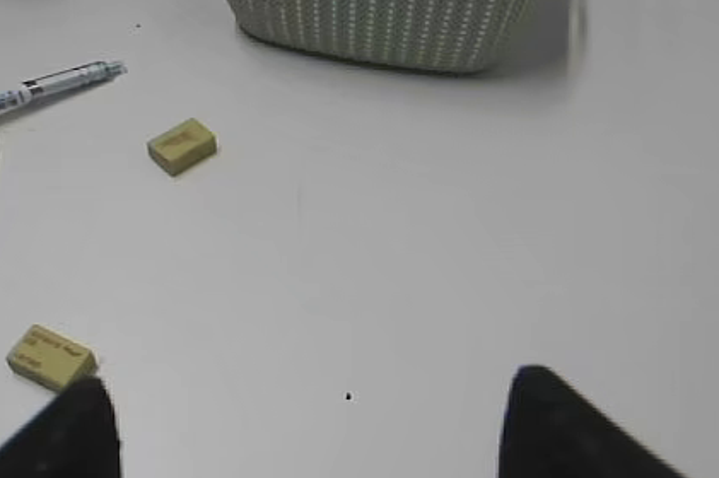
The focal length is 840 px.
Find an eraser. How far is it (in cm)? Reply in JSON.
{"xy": [48, 359], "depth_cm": 36.8}
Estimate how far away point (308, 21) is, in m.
0.493
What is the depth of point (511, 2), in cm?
46.2
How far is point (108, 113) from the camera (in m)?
0.482
